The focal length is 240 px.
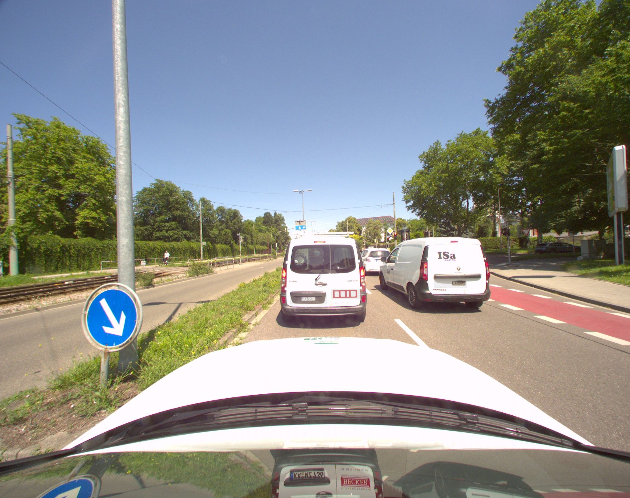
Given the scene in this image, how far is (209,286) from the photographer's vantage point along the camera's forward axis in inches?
411

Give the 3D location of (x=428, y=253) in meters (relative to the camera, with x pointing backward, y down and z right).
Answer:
(-5.53, 0.13, 2.56)

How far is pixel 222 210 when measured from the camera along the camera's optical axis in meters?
66.6

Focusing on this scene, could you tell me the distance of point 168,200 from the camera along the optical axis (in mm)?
40791

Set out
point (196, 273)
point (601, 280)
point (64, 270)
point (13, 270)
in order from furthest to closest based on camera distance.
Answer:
point (64, 270), point (13, 270), point (196, 273), point (601, 280)

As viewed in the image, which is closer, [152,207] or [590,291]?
[590,291]

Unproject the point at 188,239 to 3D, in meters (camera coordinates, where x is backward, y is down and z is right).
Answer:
(-43.31, -1.49, -24.04)

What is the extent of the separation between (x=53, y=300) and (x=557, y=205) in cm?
2802

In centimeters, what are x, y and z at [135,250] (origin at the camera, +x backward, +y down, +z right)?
(-2743, 38, -2147)

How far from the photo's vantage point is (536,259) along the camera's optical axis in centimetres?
2102

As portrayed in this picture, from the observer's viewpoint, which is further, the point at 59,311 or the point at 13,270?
the point at 13,270

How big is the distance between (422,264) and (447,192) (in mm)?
35583

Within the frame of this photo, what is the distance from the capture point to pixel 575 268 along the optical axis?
1185 centimetres

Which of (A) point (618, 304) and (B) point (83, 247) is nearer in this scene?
(A) point (618, 304)

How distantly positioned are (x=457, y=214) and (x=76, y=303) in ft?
156

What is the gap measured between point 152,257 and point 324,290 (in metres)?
33.3

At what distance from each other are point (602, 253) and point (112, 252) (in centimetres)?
4270

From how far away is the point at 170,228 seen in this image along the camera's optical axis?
41092 millimetres

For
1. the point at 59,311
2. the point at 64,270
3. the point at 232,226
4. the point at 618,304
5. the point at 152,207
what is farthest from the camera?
the point at 232,226

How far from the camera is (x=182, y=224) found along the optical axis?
1699 inches

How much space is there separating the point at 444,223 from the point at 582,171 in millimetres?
44557

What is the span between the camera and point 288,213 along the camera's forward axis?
2649 cm

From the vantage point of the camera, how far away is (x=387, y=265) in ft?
26.3
